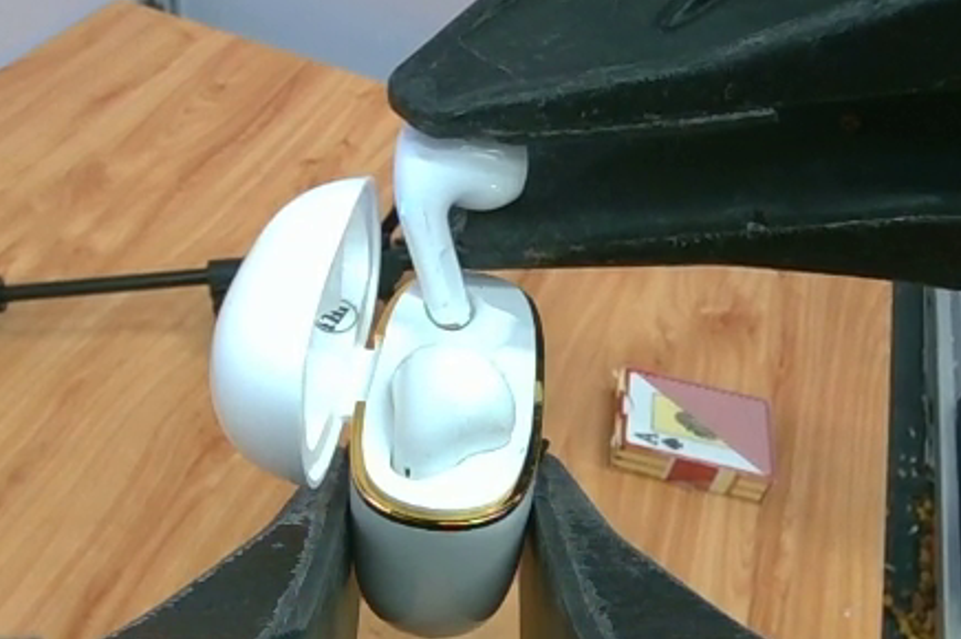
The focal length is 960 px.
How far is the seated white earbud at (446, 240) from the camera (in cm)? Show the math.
Real span: about 2.4 cm
Endpoints: (432, 321), (465, 141)
Span in pixels = sqrt((465 - 432)^2 + (321 - 141)^2) = 183 px
Distance = focal length * real span / span in pixels = 960 * 2.4 / 183 = 12.6 cm
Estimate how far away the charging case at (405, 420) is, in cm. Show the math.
Real span: about 4.3 cm
Endpoints: (229, 292), (530, 511)
Span in pixels = sqrt((530 - 229)^2 + (511 - 292)^2) = 372 px
Distance = focal length * real span / span in pixels = 960 * 4.3 / 372 = 11.1 cm
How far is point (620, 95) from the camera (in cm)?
11.5
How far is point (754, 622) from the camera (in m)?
0.49
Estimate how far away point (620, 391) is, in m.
0.57
